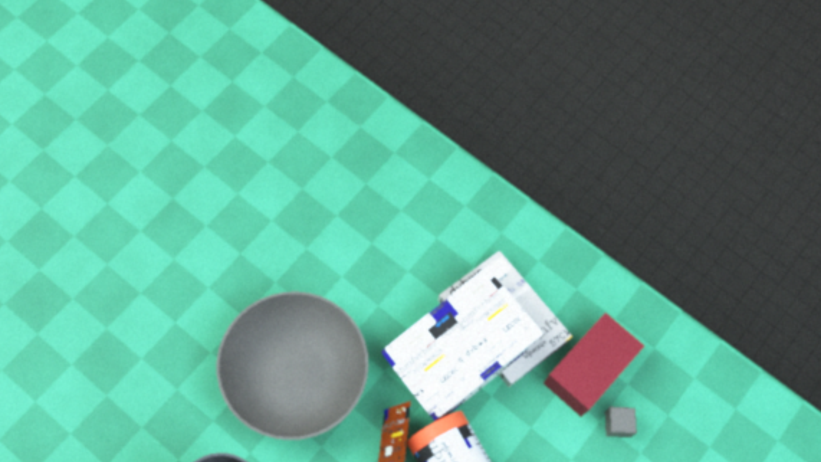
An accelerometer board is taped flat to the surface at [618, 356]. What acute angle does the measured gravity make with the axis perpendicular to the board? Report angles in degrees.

0

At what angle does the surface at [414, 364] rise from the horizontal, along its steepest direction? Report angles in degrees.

12

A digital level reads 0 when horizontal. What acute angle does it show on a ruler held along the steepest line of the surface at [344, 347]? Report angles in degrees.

47

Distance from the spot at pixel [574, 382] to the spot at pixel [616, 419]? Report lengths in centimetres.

6

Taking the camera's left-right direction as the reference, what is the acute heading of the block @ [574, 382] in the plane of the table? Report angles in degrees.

47

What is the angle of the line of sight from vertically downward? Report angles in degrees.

22

